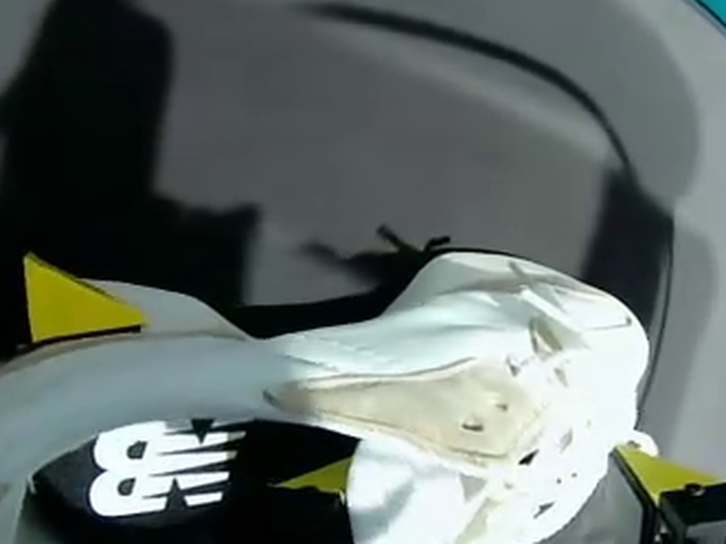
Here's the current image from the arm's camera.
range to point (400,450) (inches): 3.4
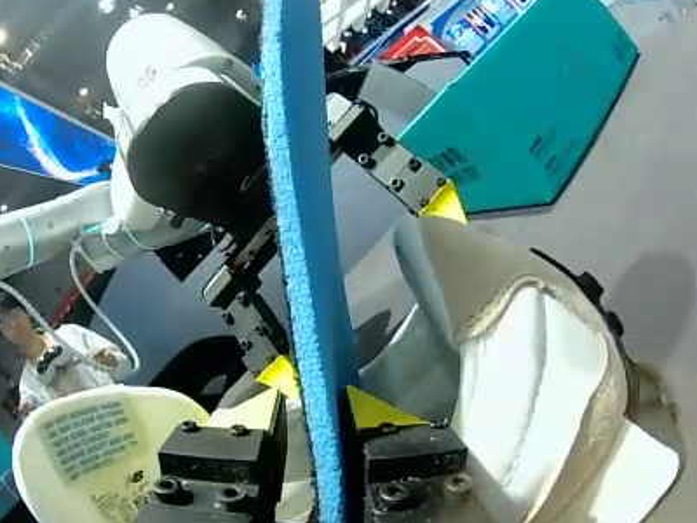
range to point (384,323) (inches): 17.3
